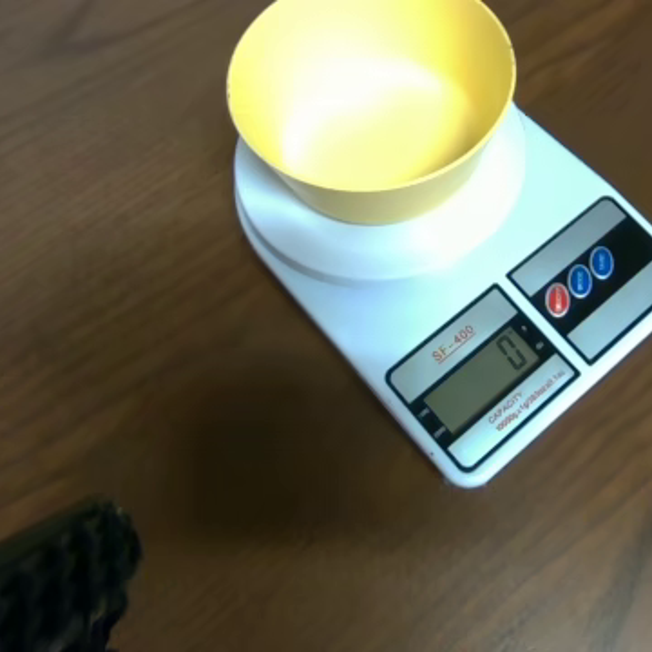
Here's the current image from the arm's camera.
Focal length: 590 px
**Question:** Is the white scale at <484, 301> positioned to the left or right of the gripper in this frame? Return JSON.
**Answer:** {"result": "right"}

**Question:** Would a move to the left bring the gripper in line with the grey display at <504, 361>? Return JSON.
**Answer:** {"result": false}

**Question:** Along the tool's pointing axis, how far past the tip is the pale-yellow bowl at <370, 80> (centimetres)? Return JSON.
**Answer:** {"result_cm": 24.3}

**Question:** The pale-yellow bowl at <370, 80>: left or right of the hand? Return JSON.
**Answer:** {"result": "left"}

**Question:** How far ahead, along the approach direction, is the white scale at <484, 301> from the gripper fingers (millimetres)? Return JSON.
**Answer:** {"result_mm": 174}

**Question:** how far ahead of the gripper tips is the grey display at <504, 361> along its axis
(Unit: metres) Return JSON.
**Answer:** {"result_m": 0.155}

